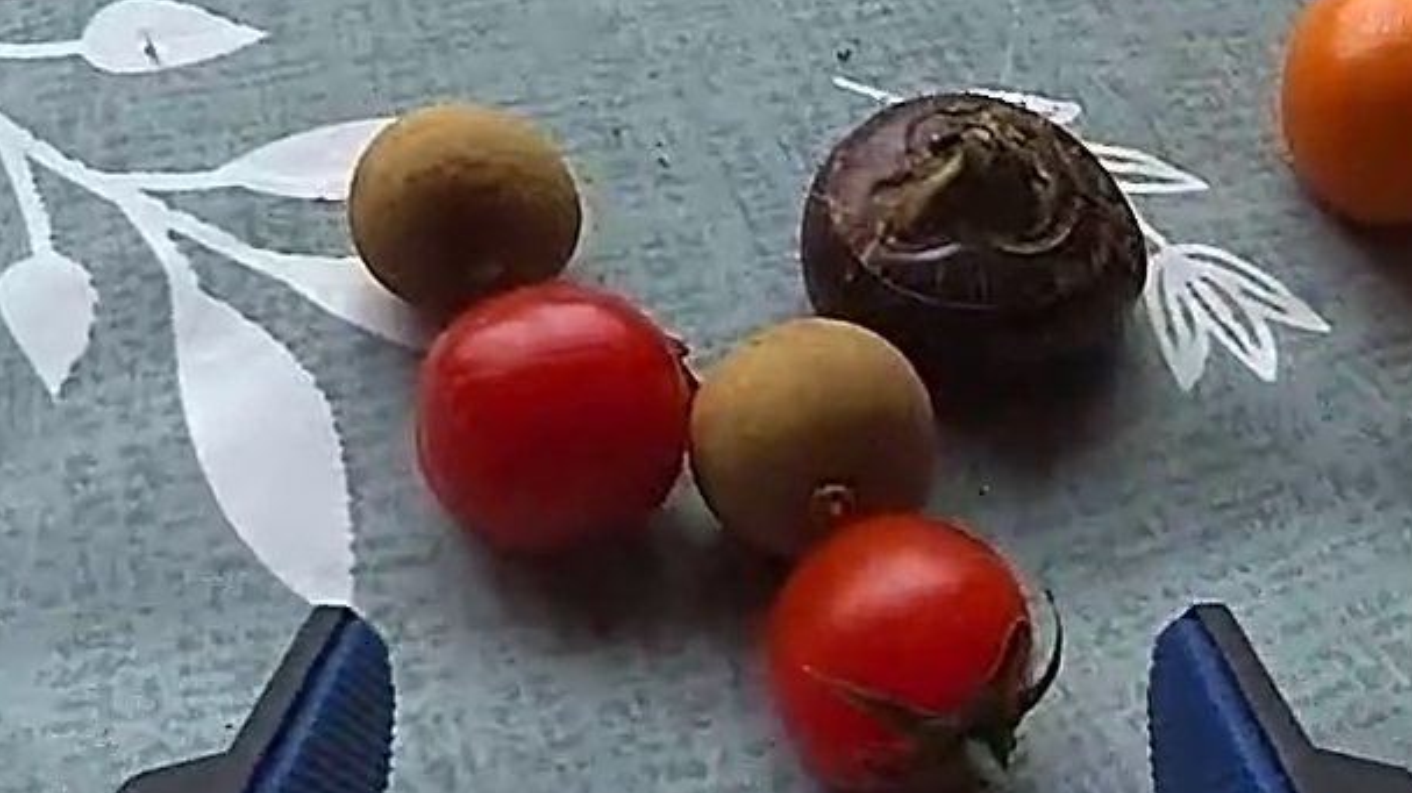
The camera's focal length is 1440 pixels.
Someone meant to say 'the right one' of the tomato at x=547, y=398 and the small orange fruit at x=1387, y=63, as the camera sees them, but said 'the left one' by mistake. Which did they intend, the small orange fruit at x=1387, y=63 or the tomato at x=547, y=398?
the small orange fruit
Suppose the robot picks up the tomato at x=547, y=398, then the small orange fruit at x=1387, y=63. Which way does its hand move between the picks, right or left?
right
